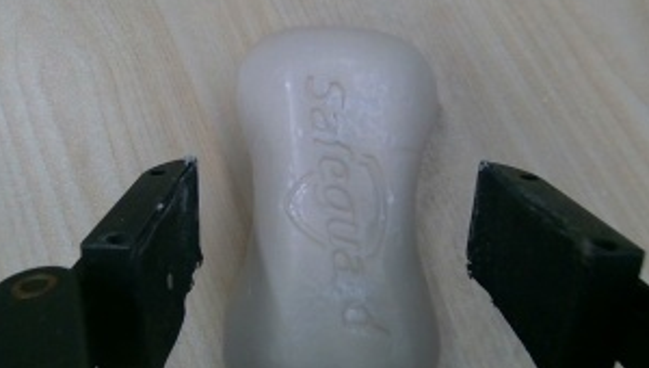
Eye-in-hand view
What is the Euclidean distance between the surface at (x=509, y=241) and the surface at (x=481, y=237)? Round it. 1 cm
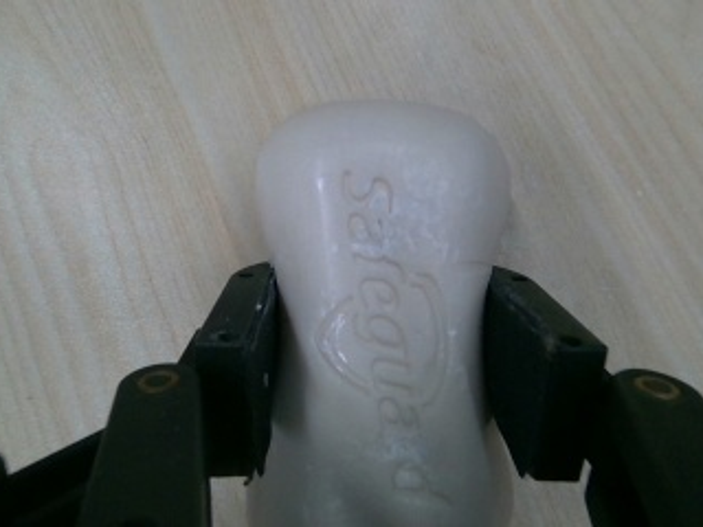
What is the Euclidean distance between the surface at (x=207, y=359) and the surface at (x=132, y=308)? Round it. 5 cm
